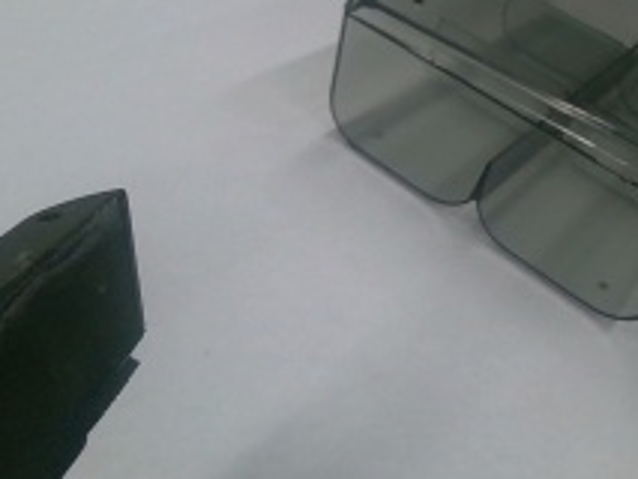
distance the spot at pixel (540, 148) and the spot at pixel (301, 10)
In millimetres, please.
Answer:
148
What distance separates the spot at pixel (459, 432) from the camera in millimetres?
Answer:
150
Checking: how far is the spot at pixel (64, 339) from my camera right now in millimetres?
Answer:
78
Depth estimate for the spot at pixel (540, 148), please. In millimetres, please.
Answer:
168
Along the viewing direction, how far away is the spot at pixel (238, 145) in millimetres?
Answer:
209
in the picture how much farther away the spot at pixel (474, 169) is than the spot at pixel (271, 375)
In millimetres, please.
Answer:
35
